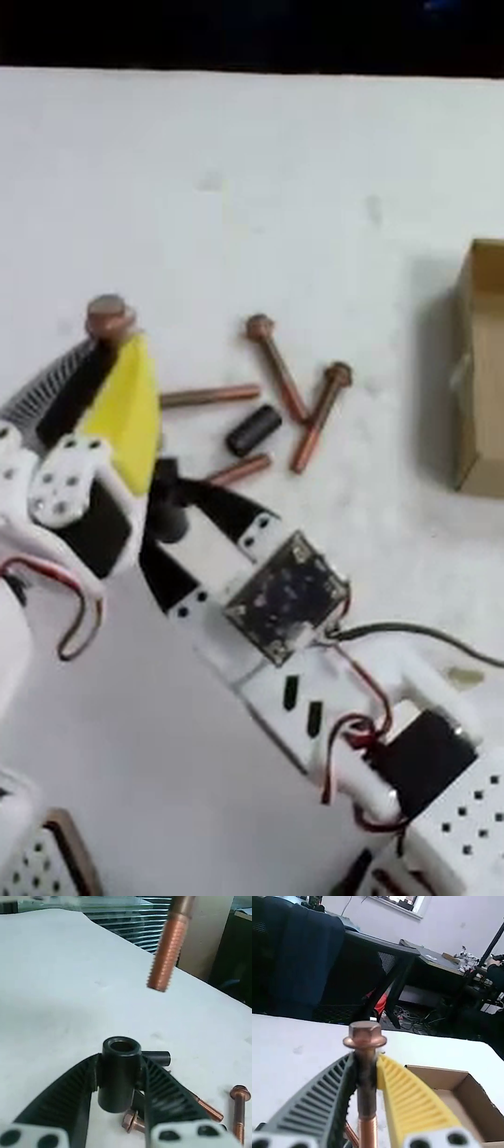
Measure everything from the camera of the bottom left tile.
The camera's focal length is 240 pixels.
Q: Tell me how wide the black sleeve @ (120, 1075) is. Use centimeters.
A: 2.0 centimeters
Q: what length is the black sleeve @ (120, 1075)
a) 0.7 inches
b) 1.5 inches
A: b)
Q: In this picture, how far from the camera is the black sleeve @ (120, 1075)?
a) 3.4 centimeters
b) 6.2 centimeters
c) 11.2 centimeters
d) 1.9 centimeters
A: c)
